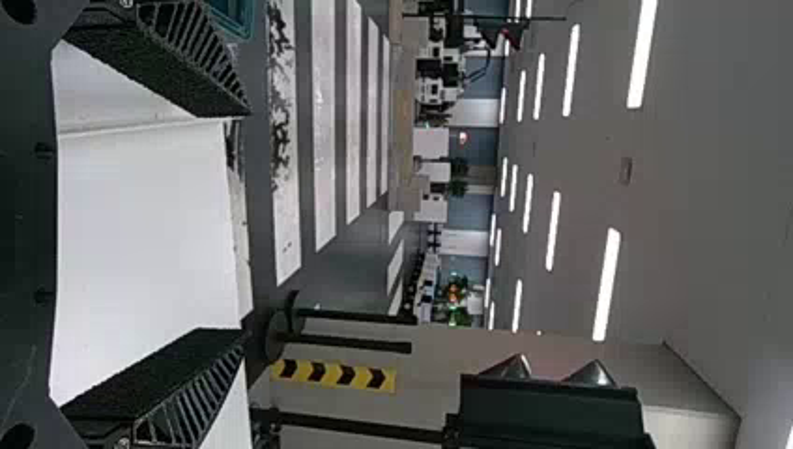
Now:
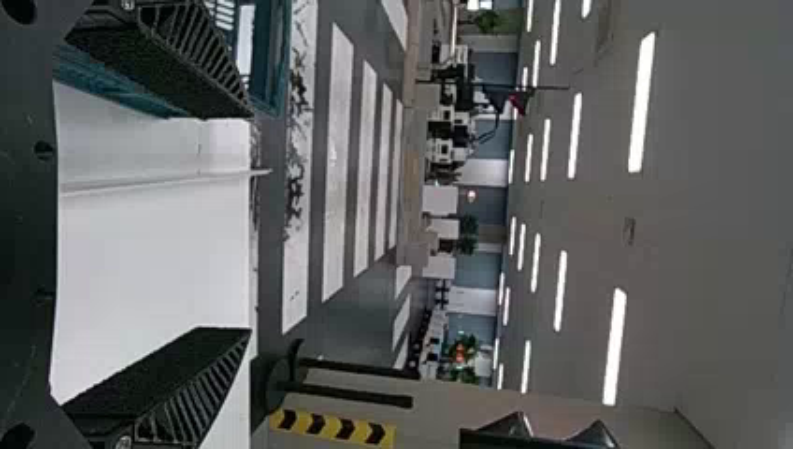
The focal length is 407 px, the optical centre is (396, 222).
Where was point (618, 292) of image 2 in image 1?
[611, 232]
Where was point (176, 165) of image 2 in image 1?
[124, 112]
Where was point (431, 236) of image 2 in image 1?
[422, 180]
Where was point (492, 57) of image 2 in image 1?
out of view
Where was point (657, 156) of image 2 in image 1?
[658, 92]
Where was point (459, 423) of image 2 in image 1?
[458, 368]
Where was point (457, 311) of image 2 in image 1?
[449, 253]
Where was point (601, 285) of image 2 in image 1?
[595, 225]
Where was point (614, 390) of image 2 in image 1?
[604, 325]
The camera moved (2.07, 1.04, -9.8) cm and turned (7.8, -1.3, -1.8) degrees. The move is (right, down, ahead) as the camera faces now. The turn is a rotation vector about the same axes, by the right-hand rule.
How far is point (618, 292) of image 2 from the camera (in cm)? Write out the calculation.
In image 1: (611, 232)
Lens distortion: small
With the camera's turn undone = (611, 232) rotated by (-7.8, 1.3, 1.8) degrees = (625, 296)
Parallax in x = 625 - 618 = 7 px, too small to triangulate
Depth ≈ 401.2 cm
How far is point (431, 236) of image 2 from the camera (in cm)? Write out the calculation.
In image 1: (422, 180)
Lens distortion: small
With the camera's turn undone = (422, 180) rotated by (-7.8, 1.3, 1.8) degrees = (432, 237)
Parallax in x = 432 - 431 = 1 px, too small to triangulate
Depth ≈ 850.5 cm
